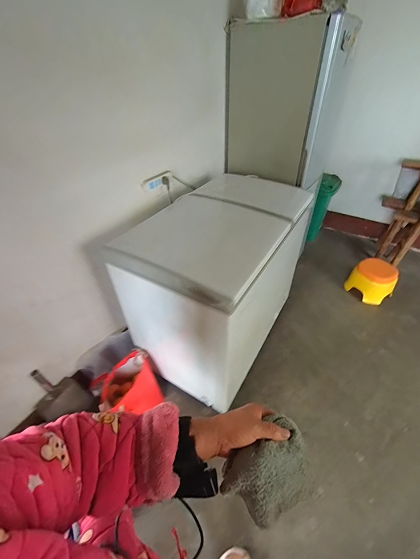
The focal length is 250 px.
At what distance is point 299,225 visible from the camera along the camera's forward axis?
4.328 feet

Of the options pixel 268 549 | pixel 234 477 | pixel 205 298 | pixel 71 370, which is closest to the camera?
pixel 234 477

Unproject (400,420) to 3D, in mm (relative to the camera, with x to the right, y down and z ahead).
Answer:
(979, 723, 1299)

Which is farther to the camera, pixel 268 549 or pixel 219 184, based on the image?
pixel 219 184

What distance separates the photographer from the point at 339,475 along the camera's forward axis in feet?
3.717

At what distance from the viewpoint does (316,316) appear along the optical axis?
1818 millimetres

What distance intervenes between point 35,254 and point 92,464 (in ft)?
3.041

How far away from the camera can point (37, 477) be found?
9.46 inches

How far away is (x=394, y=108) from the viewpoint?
77.74 inches

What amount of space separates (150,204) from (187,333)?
2.304ft

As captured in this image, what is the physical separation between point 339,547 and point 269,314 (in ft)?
3.225

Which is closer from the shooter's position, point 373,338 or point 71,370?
point 71,370

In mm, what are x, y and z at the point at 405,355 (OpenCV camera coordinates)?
(1230, 476, 1587)

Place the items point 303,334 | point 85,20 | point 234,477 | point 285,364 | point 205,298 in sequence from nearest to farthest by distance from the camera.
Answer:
point 234,477
point 85,20
point 205,298
point 285,364
point 303,334

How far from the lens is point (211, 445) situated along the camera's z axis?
0.352 m

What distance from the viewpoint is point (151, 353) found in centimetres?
133.5

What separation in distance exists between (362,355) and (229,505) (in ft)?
3.753

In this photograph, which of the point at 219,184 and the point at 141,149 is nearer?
the point at 141,149

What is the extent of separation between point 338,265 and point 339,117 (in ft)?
3.982

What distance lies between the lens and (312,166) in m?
1.670

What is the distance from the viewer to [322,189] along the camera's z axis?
2142mm

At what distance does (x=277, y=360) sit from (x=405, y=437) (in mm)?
688

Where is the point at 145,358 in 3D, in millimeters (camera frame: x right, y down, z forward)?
(-339, 419, 1333)
